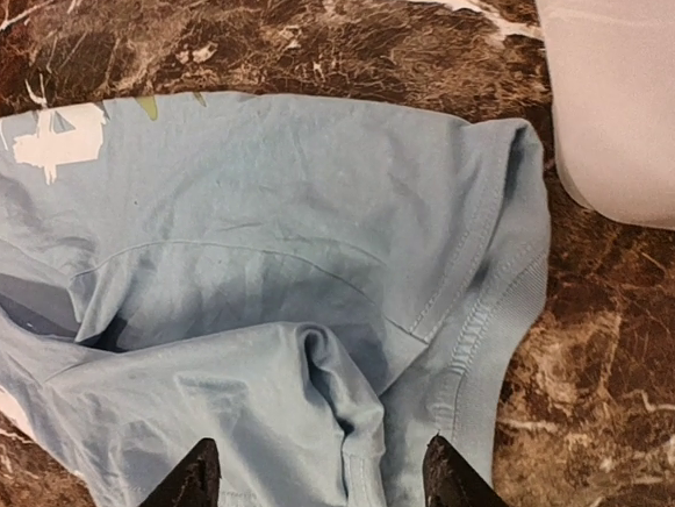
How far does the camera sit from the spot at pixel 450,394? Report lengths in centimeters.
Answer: Close to 15.2 cm.
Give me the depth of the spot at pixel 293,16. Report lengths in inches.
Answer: Somewhere near 7.7 in.
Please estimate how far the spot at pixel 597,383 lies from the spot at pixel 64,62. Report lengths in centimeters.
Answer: Somewhere around 40.6 cm.
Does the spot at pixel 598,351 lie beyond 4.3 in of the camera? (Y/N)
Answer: Y
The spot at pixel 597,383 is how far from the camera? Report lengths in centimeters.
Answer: It's roughly 15.5 cm from the lens.
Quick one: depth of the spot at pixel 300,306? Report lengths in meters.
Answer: 0.176 m or so.
